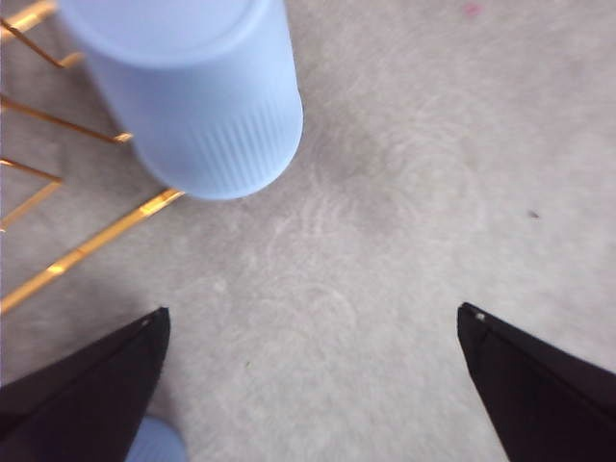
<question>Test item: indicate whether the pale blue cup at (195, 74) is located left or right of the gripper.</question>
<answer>Going by the photo, left.</answer>
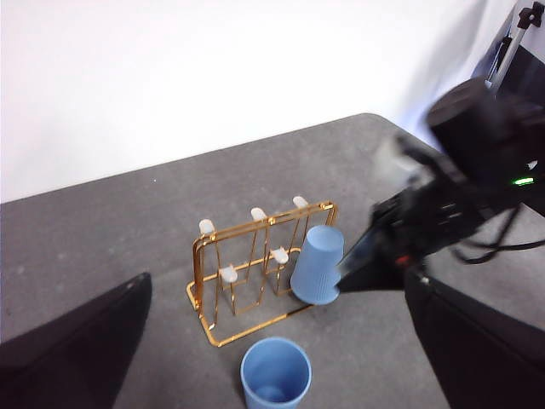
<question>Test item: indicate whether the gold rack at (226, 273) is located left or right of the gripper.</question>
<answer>Going by the photo, left.</answer>
